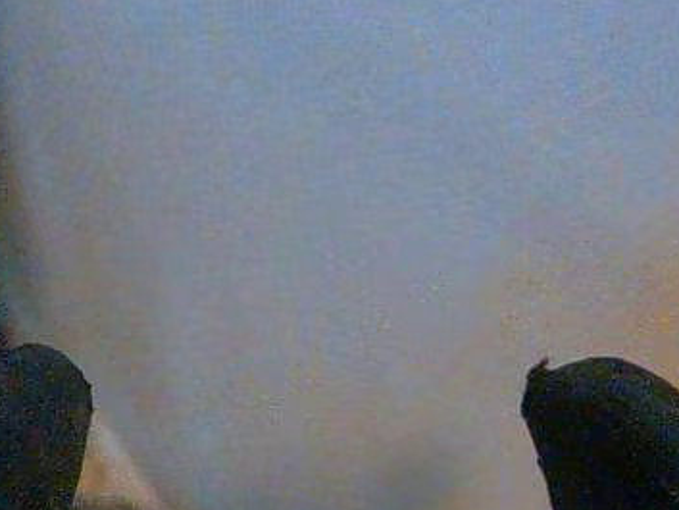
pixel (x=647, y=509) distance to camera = 0.08 m
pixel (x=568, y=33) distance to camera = 0.14 m
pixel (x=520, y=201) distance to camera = 0.17 m
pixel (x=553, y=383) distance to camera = 0.10 m
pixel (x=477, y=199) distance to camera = 0.18 m
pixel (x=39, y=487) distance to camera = 0.07 m
